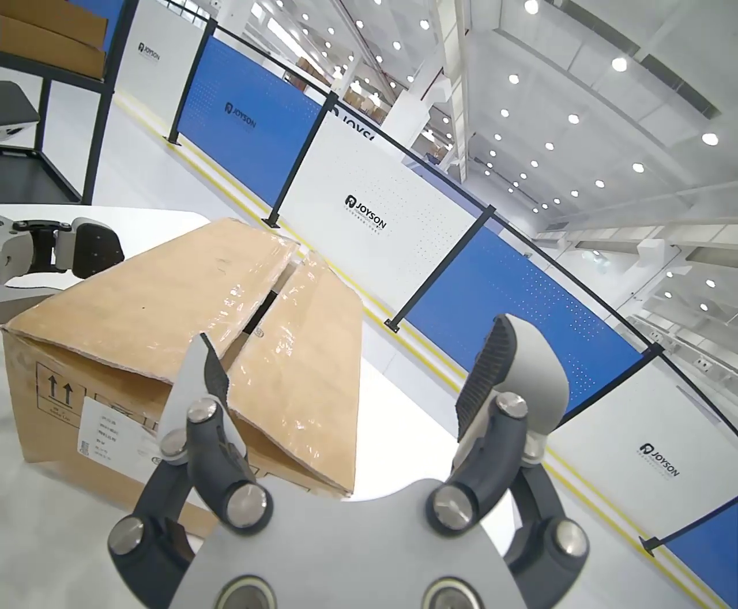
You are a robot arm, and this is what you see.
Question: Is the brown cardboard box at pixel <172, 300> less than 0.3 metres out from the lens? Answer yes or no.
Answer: Yes.

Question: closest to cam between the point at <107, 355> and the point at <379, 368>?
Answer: point at <107, 355>

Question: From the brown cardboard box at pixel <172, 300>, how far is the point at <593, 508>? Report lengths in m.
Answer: 2.97

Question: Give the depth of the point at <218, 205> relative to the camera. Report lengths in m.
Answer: 2.24

